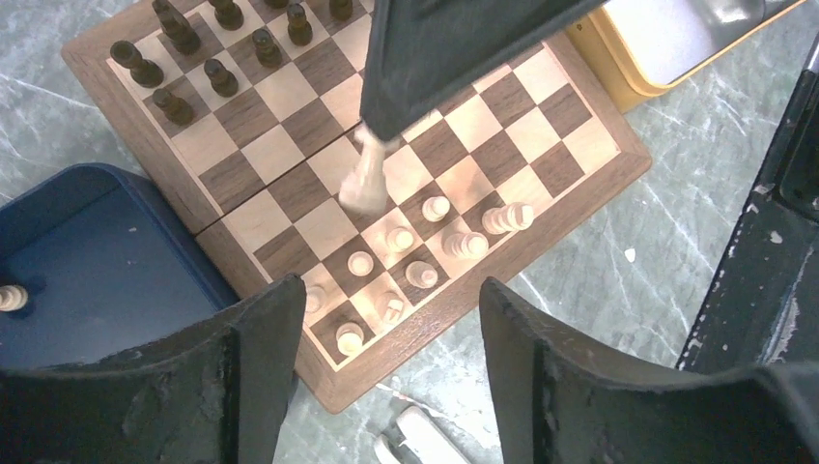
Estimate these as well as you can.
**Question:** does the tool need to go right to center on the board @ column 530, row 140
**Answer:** Yes.

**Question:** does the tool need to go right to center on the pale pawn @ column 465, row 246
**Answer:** Yes.

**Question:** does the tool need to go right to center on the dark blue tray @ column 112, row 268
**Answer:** No.

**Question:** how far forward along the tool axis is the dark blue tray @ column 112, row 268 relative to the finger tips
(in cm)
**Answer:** Around 7.2 cm forward.

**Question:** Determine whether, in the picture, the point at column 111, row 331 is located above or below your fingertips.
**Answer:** In the picture, the point at column 111, row 331 is below the fingertips.

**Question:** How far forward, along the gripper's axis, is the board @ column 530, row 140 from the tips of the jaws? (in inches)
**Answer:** The board @ column 530, row 140 is 6.1 in ahead.

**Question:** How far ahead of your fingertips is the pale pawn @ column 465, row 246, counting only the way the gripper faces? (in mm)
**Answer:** 85 mm ahead.

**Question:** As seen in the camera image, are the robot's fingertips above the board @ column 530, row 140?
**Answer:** No.

